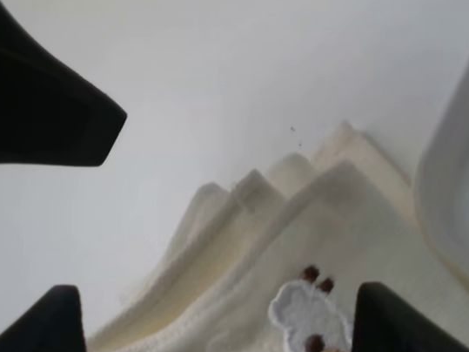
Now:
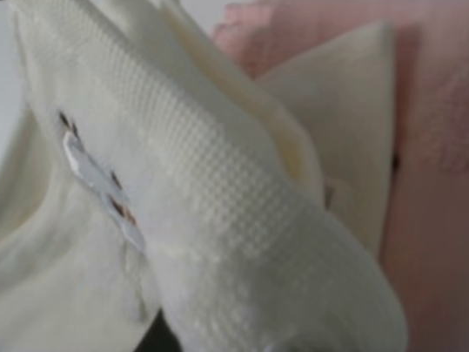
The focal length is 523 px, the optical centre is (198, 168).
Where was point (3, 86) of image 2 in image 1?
out of view
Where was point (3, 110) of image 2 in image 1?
out of view
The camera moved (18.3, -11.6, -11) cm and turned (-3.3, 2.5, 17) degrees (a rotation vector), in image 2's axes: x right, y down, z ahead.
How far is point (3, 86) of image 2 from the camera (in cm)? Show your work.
In image 1: out of view, so can't triangulate
Depth by eye: about 33.7 cm
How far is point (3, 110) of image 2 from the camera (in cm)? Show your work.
In image 1: out of view, so can't triangulate
Depth by eye: about 33.4 cm
